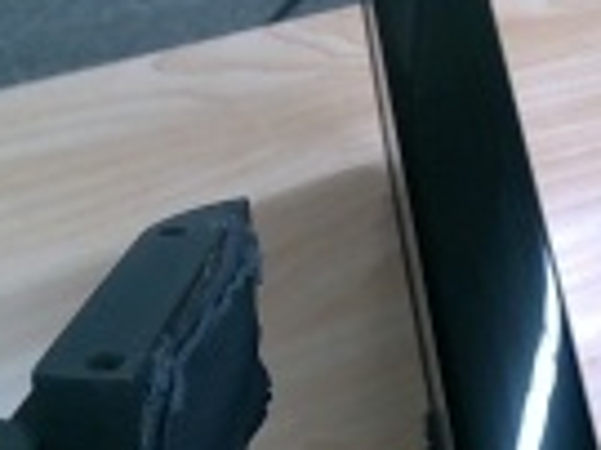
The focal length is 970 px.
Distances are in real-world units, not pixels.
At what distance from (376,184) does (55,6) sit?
2.946 feet

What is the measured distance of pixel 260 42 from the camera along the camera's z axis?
449 millimetres

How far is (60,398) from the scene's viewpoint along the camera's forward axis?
7.5 cm

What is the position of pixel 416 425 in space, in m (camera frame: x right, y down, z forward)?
(0.047, 0.079, 0.378)

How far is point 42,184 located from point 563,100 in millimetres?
244

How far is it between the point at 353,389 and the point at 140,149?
0.134 m

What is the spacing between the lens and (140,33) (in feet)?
4.035

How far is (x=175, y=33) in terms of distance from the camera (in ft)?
4.066

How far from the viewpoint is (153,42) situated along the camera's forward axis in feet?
4.028

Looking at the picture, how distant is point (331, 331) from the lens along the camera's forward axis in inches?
15.37

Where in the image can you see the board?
(460, 233)

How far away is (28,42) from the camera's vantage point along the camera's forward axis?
1194 millimetres

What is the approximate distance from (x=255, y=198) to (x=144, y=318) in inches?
12.98

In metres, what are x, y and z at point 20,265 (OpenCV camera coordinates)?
(-0.105, 0.016, 0.383)

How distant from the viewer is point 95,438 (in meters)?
0.075
